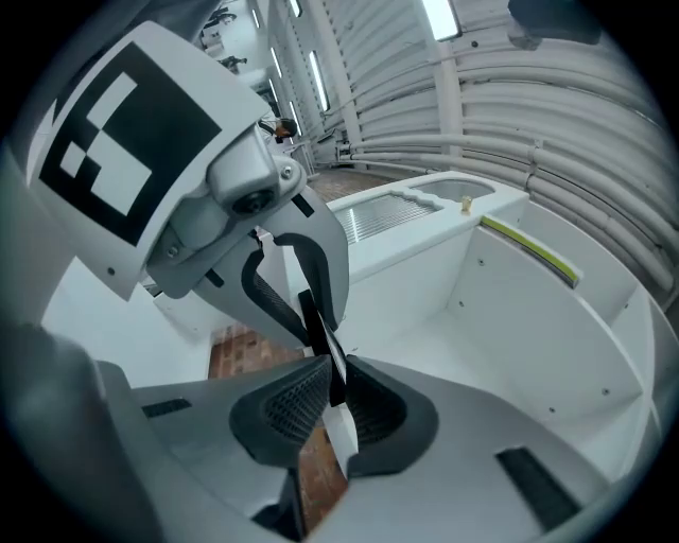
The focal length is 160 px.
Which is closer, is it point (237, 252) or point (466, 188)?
point (237, 252)

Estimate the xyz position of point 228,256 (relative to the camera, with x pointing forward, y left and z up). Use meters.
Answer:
(0.098, 0.077, 0.013)

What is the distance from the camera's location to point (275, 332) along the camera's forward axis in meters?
0.120

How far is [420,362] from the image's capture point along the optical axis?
30.8 centimetres

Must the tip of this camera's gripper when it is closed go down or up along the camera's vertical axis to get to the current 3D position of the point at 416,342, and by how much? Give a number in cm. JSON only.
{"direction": "down", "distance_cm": 10.7}

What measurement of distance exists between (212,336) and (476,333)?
0.861m

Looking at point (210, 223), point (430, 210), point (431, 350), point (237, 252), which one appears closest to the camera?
point (210, 223)

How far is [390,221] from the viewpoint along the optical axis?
0.904ft

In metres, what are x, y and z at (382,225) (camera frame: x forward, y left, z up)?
(0.270, -0.075, 0.086)

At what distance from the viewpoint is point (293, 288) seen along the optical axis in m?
0.190

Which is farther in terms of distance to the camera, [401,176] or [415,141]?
[401,176]

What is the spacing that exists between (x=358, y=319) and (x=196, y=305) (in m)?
0.542

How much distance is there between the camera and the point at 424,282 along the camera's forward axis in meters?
0.263

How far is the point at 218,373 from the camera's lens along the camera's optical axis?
0.435 metres

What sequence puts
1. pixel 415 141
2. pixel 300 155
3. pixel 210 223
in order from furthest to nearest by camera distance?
pixel 300 155
pixel 415 141
pixel 210 223

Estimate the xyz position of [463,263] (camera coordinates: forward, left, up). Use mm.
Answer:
(282, -253, 22)

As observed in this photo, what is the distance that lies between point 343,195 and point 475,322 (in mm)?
1514

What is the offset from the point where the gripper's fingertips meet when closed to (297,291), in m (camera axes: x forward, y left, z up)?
(0.078, 0.043, 0.033)

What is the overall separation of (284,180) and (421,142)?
1.612 meters

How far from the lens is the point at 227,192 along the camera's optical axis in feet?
0.195

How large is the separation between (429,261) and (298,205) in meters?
0.212

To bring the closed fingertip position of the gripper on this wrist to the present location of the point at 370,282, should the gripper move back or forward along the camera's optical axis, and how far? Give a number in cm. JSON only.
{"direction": "forward", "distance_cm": 10.1}

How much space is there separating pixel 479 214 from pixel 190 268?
384mm

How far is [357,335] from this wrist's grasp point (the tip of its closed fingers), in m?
0.188

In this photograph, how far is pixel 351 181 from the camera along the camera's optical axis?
1.881 m

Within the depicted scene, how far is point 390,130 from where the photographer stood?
5.428 feet
